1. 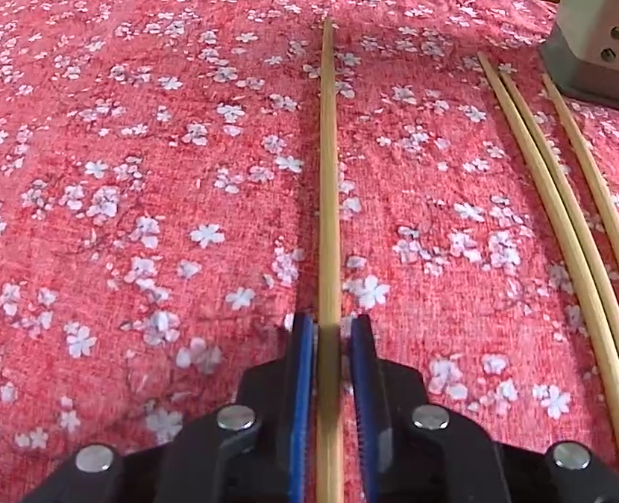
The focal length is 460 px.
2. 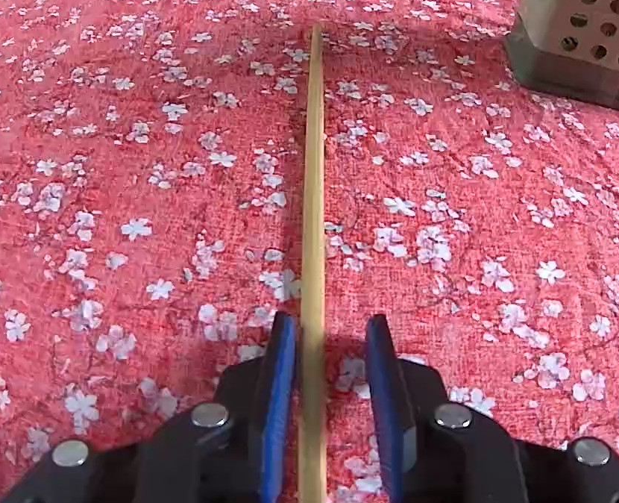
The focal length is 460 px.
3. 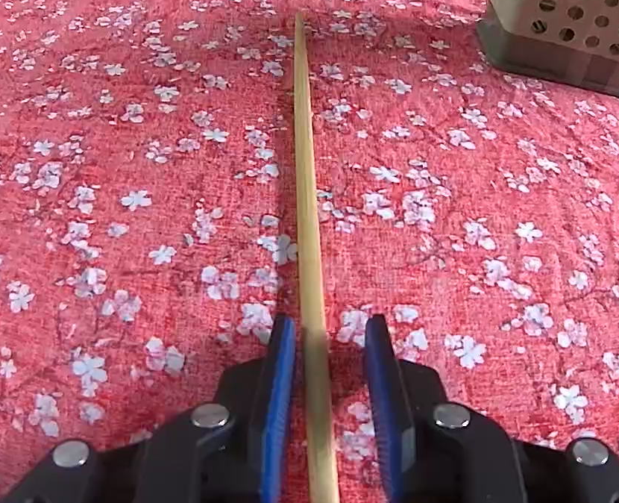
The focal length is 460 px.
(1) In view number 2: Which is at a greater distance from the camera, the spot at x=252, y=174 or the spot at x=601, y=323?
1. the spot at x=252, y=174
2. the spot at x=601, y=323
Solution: 1
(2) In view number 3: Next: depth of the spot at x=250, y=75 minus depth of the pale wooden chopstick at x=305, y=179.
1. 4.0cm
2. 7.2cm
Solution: 1
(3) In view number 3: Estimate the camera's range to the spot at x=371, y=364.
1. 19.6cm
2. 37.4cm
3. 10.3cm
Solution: 3
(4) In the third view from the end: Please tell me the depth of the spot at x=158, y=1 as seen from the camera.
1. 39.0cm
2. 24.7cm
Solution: 2
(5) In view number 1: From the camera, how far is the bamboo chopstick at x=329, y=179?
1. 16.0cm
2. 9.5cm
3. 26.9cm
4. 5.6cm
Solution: 1
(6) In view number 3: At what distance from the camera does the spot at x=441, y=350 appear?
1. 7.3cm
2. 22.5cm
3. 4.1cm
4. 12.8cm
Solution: 4
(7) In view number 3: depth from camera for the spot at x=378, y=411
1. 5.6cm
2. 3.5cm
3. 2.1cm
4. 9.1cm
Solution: 4
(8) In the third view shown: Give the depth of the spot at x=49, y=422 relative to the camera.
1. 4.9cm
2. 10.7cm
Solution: 2
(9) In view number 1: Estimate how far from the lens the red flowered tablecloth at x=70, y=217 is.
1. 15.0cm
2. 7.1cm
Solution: 1
